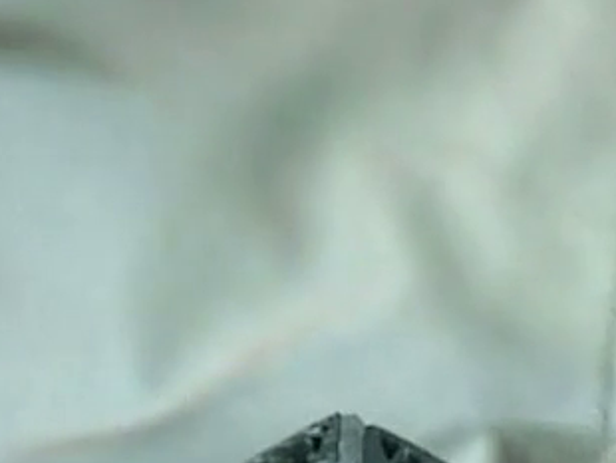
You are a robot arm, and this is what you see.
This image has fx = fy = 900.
<question>how far away is the surface at (318, 72) from the camera in this shot
Tell me briefly.</question>
<answer>The depth is 6.0 inches.</answer>
<question>Estimate the camera's range to the surface at (346, 112). Tell me briefly.</question>
<answer>6.1 inches from the camera.</answer>
<question>Estimate the camera's range to the surface at (595, 94). Tell me briefly.</question>
<answer>About 6.2 inches.</answer>
